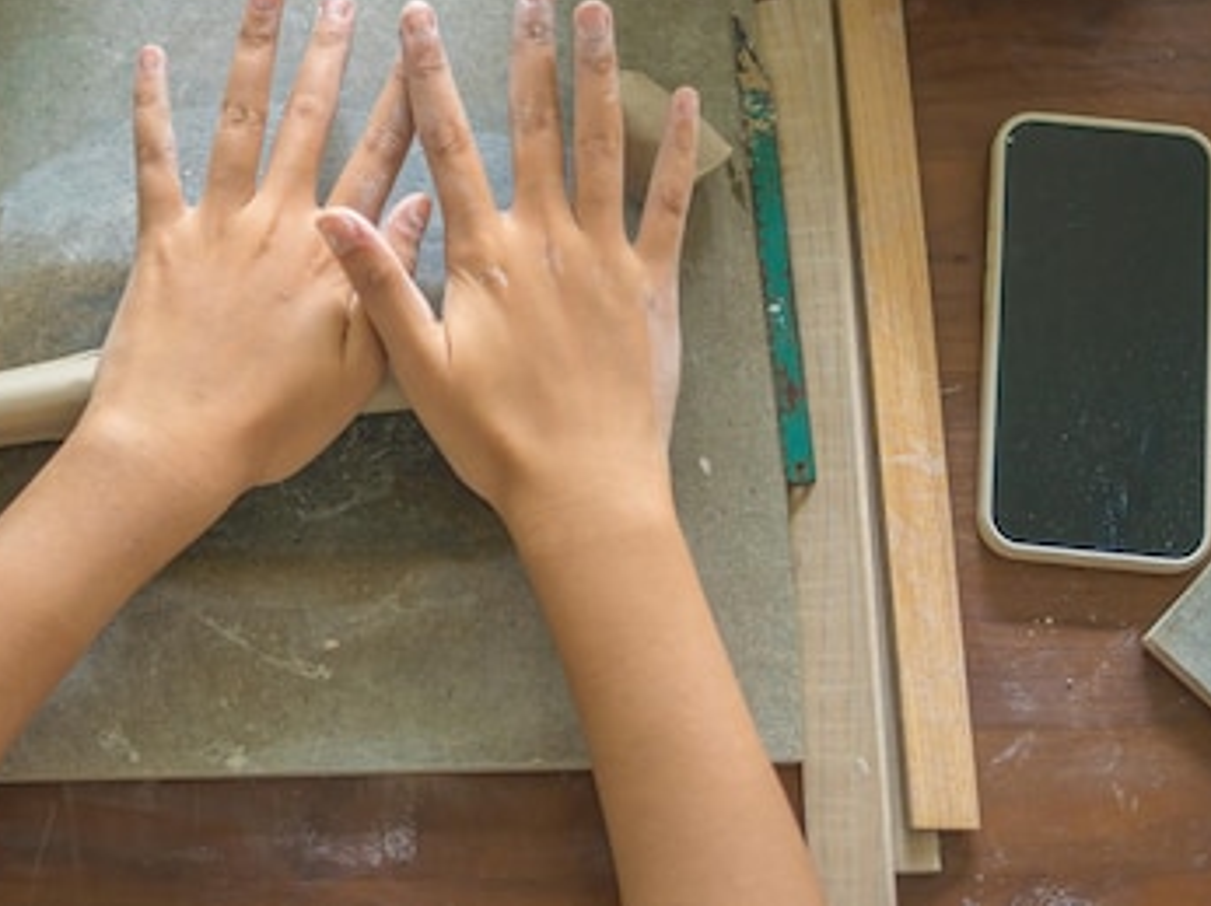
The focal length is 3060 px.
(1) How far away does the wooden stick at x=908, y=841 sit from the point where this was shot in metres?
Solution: ~0.984 m
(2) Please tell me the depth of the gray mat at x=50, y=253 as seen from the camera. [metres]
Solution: ~1.022 m
